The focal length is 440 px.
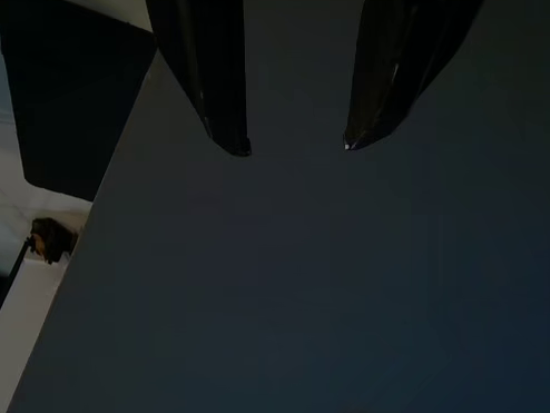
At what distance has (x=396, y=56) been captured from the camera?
0.074 m

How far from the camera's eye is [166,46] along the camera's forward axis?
0.075 metres

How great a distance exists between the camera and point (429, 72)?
0.078 meters

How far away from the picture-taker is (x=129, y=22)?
2.986ft

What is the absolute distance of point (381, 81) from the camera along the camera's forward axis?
8.3cm

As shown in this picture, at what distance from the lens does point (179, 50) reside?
2.83 inches

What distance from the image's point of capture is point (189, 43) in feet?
0.229

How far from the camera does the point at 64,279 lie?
143 mm
